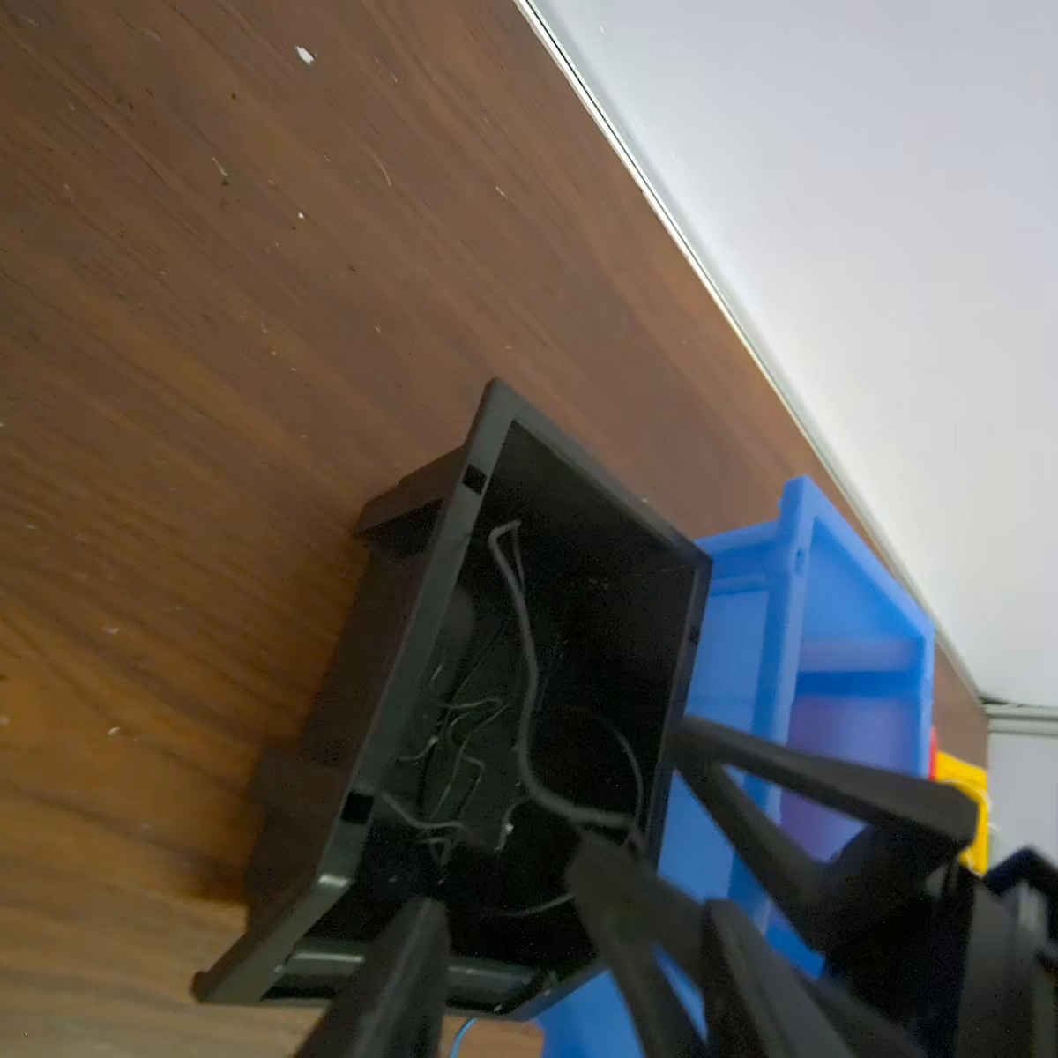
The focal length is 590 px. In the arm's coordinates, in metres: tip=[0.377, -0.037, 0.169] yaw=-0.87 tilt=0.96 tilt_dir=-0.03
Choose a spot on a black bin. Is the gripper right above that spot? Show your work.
Black bin: pixel (402, 809)
Spot straight below the gripper: (365, 838)
Gap right in the image ≈ 0.050 m
Gap up in the image ≈ -0.008 m (measured in the arm's xy plane; from this camera angle, the point appears above the landing spot)
Image right, in the arm's axes = (cos(yaw), sin(yaw)) = (cos(-0.87), sin(-0.87)) = (0.645, -0.764)
Image up, in the arm's axes = (-sin(yaw), cos(yaw)) = (0.764, 0.645)
Move = gap right · image right + gap up · image up = 0.050 · (0.645, -0.764) + (-0.008) · (0.764, 0.645) = (0.026, -0.043) m
Goal = tip + move = (0.377, -0.037) + (0.026, -0.043) = (0.403, -0.080) m
Distance to move = √(0.026² + (-0.043)²) = 0.050 m
Lined up (within 0.02 m)? 0.050 ≥ 0.02, so no
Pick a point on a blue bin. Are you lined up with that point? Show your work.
Blue bin: pixel (814, 666)
Spot straight below the gripper: (365, 838)
Gap right in the image ≈ 0.286 m
Gap up in the image ≈ 0.048 m
Image right, in the arm's axes = (cos(yaw), sin(yaw)) = (cos(-0.87), sin(-0.87)) = (0.645, -0.764)
Image up, in the arm's axes = (-sin(yaw), cos(yaw)) = (0.764, 0.645)
Move = gap right · image right + gap up · image up = 0.286 · (0.645, -0.764) + 0.048 · (0.764, 0.645) = (0.221, -0.188) m
Goal = tip + move = (0.377, -0.037) + (0.221, -0.188) = (0.598, -0.225) m
Distance to move = √(0.221² + (-0.188)²) = 0.290 m
Lined up (within 0.02 m)? 0.290 ≥ 0.02, so no
